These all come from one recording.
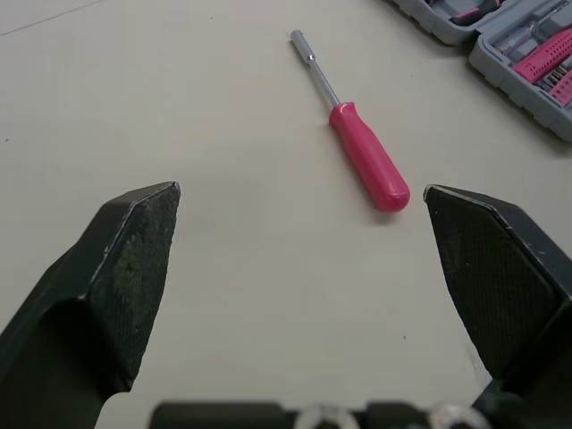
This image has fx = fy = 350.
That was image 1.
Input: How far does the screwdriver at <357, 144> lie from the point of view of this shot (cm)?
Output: About 25.0 cm
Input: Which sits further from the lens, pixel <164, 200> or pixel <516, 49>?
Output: Pixel <516, 49>
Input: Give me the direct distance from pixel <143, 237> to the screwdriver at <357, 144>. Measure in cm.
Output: About 20.2 cm
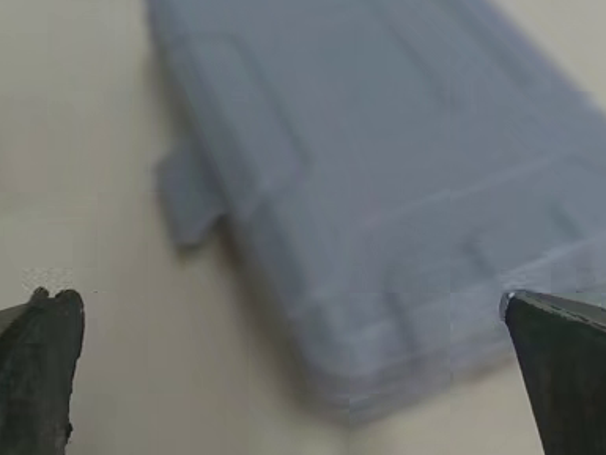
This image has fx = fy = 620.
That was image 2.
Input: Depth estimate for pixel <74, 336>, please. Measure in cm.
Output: About 9.3 cm
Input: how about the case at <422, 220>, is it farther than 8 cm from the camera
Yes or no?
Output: Yes
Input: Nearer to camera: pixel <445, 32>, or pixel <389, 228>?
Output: Pixel <389, 228>
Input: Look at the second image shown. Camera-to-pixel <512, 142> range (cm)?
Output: About 20.2 cm
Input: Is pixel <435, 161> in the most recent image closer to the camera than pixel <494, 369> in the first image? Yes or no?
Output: No
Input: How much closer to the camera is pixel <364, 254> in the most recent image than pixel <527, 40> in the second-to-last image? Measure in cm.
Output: 15.5 cm
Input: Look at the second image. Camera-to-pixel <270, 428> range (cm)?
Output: About 17.9 cm
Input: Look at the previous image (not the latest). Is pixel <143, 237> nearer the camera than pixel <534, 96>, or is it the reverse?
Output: Pixel <143, 237>
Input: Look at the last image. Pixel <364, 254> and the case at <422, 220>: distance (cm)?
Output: About 2.1 cm
